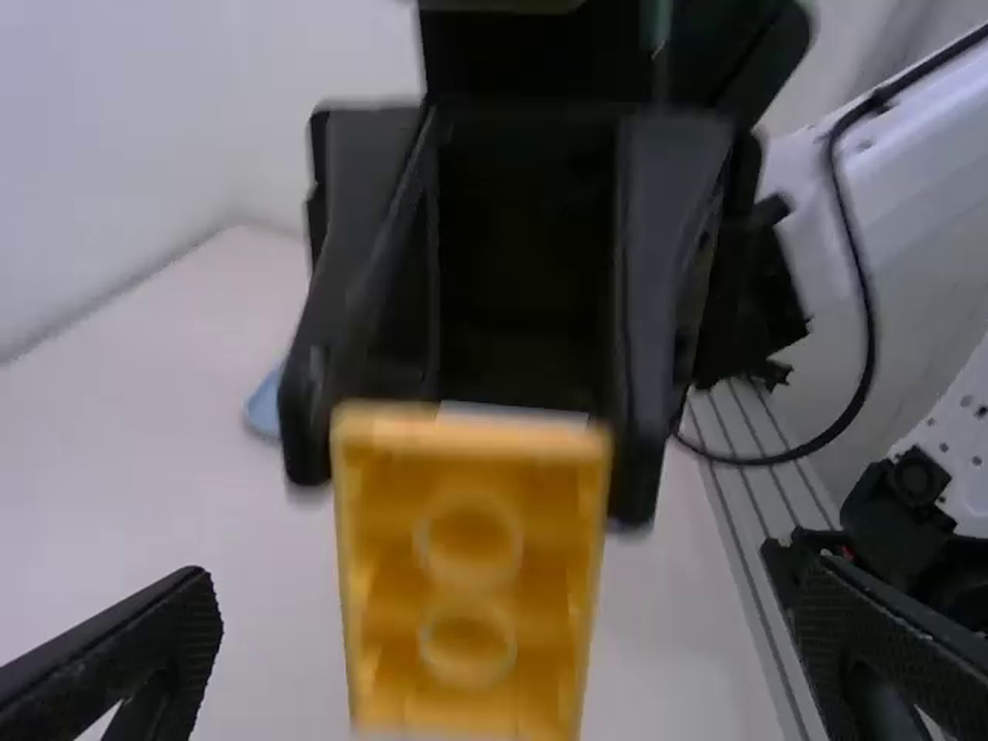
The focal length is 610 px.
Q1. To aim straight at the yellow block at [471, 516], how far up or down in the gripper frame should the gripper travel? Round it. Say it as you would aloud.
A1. one inch up

